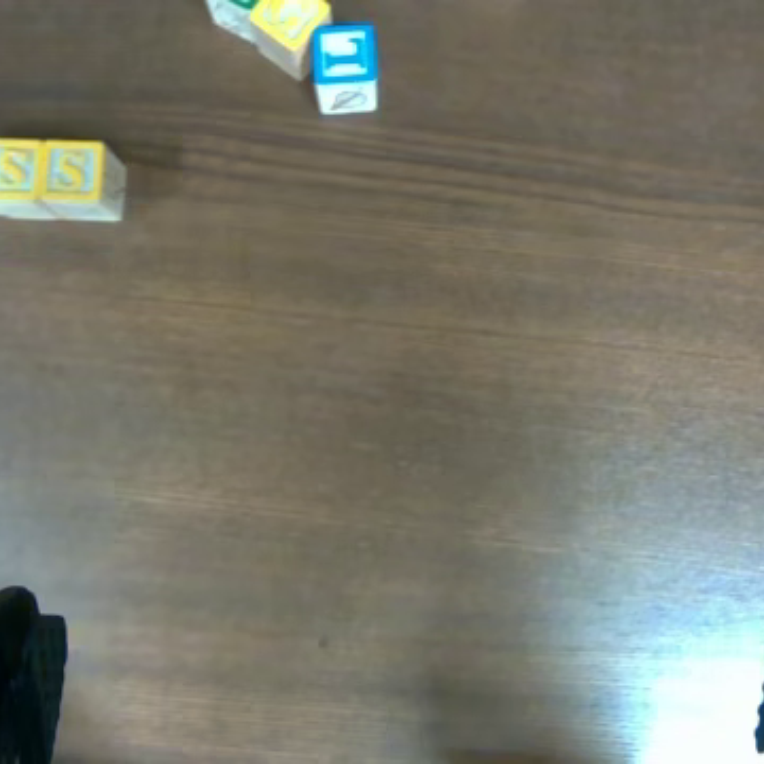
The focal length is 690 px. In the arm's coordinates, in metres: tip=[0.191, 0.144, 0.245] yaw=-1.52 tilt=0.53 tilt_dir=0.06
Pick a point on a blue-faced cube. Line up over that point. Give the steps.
Blue-faced cube: at (340, 43)
Spot straight below the gripper: (384, 502)
Gap right in the image: about -0.023 m
Gap up in the image: about 0.228 m
Image right, in the arm's axes = (cos(yaw), sin(yaw)) = (cos(-1.52), sin(-1.52)) = (0.051, -0.999)
Image up, in the arm's axes = (-sin(yaw), cos(yaw)) = (0.999, 0.051)
Move = gap right * image right + gap up * image up = -0.023 * (0.051, -0.999) + 0.228 * (0.999, 0.051) = (0.227, 0.035) m
Goal = tip + move = (0.191, 0.144) + (0.227, 0.035) = (0.418, 0.179) m
Distance to move = sqrt(0.227^2 + 0.035^2) = 0.230 m
Lined up already (within 0.02 m)? 0.230 >= 0.02, so no
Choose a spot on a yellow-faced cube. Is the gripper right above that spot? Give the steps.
Yellow-faced cube: at (81, 168)
Spot straight below the gripper: (384, 502)
Gap right in the image: about -0.151 m
Gap up in the image: about 0.163 m
Image right, in the arm's axes = (cos(yaw), sin(yaw)) = (cos(-1.52), sin(-1.52)) = (0.051, -0.999)
Image up, in the arm's axes = (-sin(yaw), cos(yaw)) = (0.999, 0.051)
Move = gap right * image right + gap up * image up = -0.151 * (0.051, -0.999) + 0.163 * (0.999, 0.051) = (0.155, 0.159) m
Goal = tip + move = (0.191, 0.144) + (0.155, 0.159) = (0.346, 0.303) m
Distance to move = sqrt(0.155^2 + 0.159^2) = 0.222 m
Lined up (within 0.02 m)? 0.222 >= 0.02, so no
